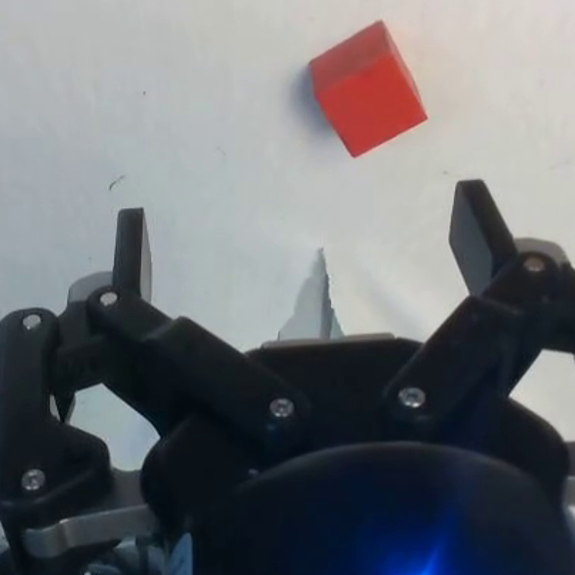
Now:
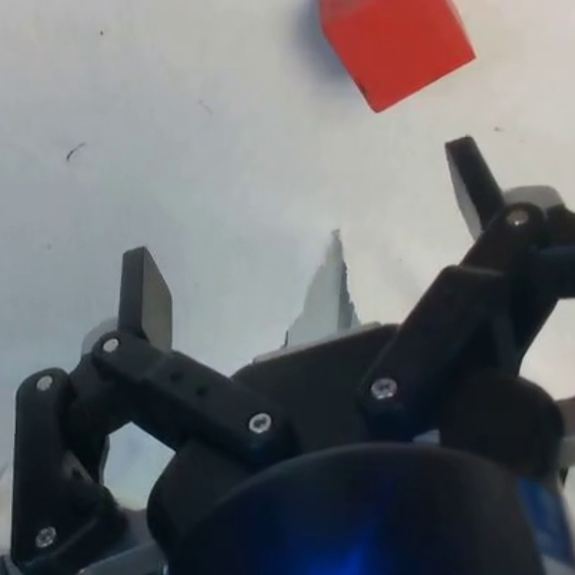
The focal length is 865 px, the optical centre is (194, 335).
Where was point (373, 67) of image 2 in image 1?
[351, 124]
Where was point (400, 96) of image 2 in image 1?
[371, 145]
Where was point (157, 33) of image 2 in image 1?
[186, 93]
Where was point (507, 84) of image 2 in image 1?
[453, 139]
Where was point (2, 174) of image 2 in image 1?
[55, 199]
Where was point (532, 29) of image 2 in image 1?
[471, 98]
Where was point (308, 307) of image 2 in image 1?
[297, 312]
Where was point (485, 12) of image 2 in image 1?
[436, 84]
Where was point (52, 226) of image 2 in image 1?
[92, 241]
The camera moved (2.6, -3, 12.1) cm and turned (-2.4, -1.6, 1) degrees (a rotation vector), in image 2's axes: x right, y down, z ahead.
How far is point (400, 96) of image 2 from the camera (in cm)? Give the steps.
Same point in image 1: (371, 145)
Lens distortion: small
With the camera's turn undone = (371, 145) rotated by (2.4, 1.6, -1) degrees = (395, 102)
Disparity in y = 102 − 96 = 6 px, too small to triangulate
Depth by eye ≈ 39.0 cm
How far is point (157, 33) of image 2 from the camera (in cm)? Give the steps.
Same point in image 1: (186, 93)
Lens distortion: small
With the camera's turn undone = (186, 93) rotated by (2.4, 1.6, -1) degrees = (206, 53)
Disparity in x = 206 − 157 = 49 px
Pixels from centre = 206 − 194 = 12 px
Depth = (focal length × move right − pixels from centre × move ahead) ÷ disparity = (865 × 2.6 − 12 × 12.1) ÷ 49 = (2249 − 145.2) ÷ 49 = 2103.8 ÷ 49 = 42.9 cm
